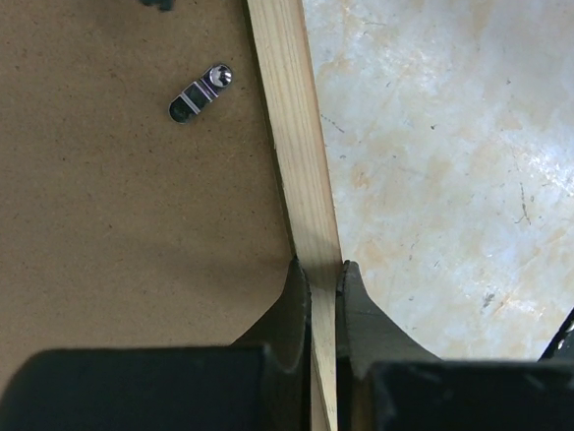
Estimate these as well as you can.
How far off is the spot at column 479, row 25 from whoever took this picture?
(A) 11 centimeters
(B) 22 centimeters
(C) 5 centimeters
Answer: (B)
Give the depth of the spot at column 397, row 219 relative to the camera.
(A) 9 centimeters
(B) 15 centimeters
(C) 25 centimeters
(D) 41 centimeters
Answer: (C)
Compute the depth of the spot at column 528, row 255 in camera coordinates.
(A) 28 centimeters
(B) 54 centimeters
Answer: (A)
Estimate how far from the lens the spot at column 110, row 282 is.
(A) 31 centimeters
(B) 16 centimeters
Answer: (B)
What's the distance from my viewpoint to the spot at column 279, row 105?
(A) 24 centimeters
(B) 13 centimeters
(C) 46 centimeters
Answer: (B)
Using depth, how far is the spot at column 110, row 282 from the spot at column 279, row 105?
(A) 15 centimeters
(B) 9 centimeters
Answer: (B)
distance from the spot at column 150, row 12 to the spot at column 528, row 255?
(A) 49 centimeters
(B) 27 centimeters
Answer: (B)
